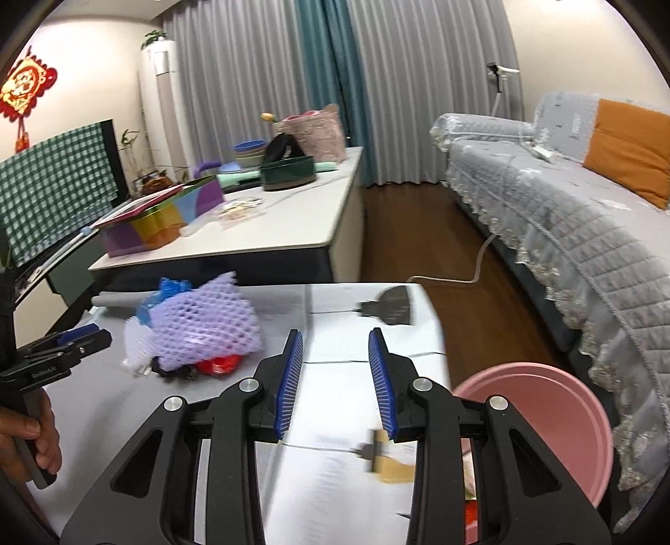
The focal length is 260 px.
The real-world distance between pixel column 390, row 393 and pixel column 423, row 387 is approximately 0.4 inches.
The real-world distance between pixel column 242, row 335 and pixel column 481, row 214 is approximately 41.6 inches.
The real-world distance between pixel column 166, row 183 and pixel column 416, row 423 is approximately 25.5 inches.
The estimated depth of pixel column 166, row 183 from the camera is 19.0 inches.
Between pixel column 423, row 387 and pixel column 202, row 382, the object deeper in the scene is pixel column 202, row 382.
